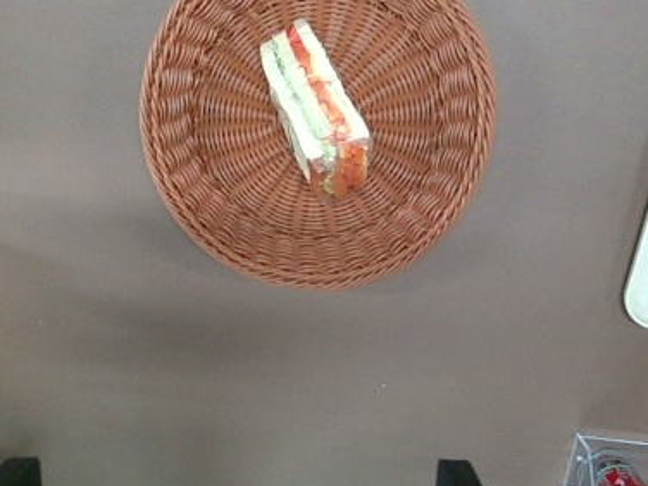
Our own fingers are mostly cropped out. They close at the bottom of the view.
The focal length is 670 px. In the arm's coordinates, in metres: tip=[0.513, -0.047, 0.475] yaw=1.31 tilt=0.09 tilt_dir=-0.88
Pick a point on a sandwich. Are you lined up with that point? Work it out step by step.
Sandwich: pixel (326, 130)
Where the gripper would land: (303, 192)
Gap right in the image ≈ 0.021 m
Gap up in the image ≈ 0.062 m
Image right, in the arm's axes = (cos(yaw), sin(yaw)) = (cos(1.31), sin(1.31)) = (0.258, 0.966)
Image up, in the arm's axes = (-sin(yaw), cos(yaw)) = (-0.966, 0.258)
Move = gap right × image right + gap up × image up = 0.021 × (0.258, 0.966) + 0.062 × (-0.966, 0.258) = (-0.054, 0.036) m
Target = tip + move = (0.513, -0.047) + (-0.054, 0.036) = (0.459, -0.011) m
Length of the move = √((-0.054)² + 0.036²) = 0.065 m
Lined up (within 0.02 m)? 0.065 ≥ 0.02, so no
